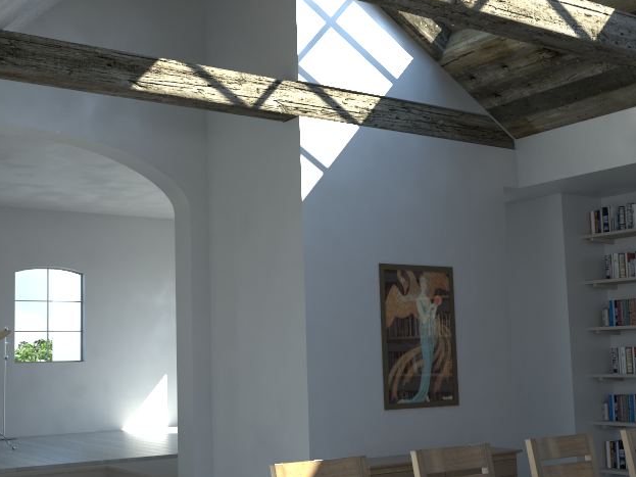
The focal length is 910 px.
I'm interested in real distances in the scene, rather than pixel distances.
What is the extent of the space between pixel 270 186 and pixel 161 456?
3472 mm

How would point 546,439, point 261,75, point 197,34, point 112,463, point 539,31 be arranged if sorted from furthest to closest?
point 112,463
point 197,34
point 261,75
point 539,31
point 546,439

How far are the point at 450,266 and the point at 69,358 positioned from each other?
6584 millimetres

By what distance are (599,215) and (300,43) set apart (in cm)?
325

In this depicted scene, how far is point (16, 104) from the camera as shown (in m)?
6.39

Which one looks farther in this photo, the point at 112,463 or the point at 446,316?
the point at 112,463

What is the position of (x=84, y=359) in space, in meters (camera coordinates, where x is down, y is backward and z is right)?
(1.61, -11.85, -3.12)

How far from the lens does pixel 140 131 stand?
6.97 m

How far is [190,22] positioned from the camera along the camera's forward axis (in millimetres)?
7374

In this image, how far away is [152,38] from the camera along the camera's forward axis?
23.4ft

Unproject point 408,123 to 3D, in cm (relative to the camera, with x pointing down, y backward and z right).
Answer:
(-87, -697, 68)

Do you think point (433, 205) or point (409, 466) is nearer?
point (409, 466)

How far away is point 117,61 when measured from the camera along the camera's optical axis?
218 inches

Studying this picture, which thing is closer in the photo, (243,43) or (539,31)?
(539,31)

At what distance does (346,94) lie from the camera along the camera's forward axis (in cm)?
662

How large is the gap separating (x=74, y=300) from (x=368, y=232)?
6551 mm

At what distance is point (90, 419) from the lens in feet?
38.6

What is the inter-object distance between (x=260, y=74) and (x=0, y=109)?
1.90 m

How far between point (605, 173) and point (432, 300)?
1666 millimetres

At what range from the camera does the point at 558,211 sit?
26.0 ft

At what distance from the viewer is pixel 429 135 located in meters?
7.09

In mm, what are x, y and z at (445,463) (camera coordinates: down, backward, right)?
(1010, -4101, 572)

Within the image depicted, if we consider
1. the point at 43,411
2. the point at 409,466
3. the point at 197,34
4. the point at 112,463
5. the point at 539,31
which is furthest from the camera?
the point at 43,411
